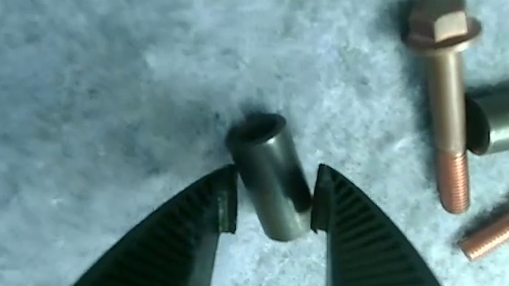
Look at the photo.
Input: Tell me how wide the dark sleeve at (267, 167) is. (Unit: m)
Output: 0.017 m
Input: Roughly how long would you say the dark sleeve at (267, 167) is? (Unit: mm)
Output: 39 mm
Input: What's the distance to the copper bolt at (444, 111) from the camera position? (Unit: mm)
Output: 126 mm
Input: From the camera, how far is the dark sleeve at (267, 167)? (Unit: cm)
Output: 11.2 cm
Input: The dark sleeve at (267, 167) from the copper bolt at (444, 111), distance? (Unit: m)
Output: 0.057 m
